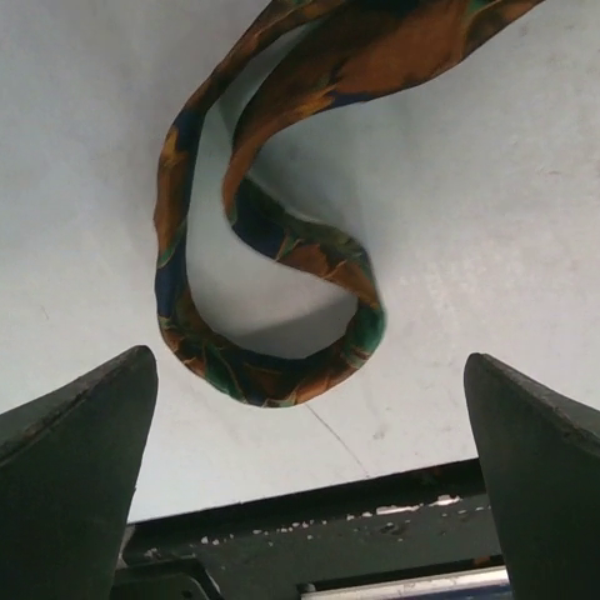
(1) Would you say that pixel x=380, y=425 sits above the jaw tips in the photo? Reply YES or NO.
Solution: NO
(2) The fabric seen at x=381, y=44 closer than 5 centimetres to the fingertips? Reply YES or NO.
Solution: NO
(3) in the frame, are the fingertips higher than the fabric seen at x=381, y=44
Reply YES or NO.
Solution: NO
